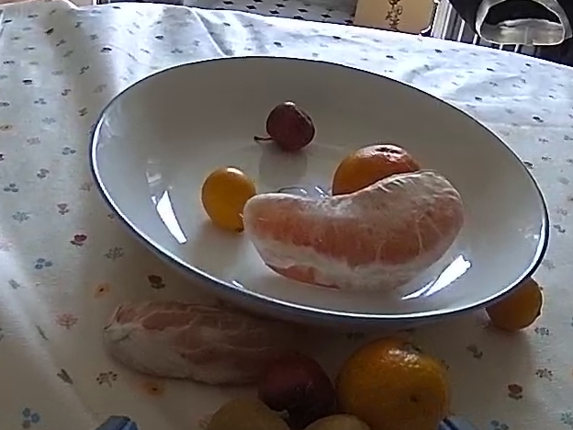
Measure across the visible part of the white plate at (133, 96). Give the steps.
Actual size ≈ 19.8 cm
Edges: (89, 149), (548, 238)
Size in the image = √((548 - 89)² + (238 - 149)²) = 468 px
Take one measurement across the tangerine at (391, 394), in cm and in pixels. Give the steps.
Actual size ≈ 3.0 cm
Edges: (365, 422), (429, 355)
Size in the image = √((429 - 365)² + (422 - 355)²) = 93 px
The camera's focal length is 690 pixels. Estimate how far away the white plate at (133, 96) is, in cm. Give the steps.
Depth = focal length · actual size / size in the image = 690 · 19.8 / 468 = 29.2 cm
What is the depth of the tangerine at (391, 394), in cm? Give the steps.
Depth = focal length · actual size / size in the image = 690 · 3.0 / 93 = 22.3 cm
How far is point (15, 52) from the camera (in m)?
0.420
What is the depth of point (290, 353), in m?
0.235
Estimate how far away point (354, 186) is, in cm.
30.0
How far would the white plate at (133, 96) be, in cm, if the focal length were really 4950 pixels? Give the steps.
Depth = focal length · actual size / size in the image = 4950 · 19.8 / 468 = 209.4 cm
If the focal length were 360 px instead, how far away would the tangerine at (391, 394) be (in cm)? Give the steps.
Depth = focal length · actual size / size in the image = 360 · 3.0 / 93 = 11.6 cm
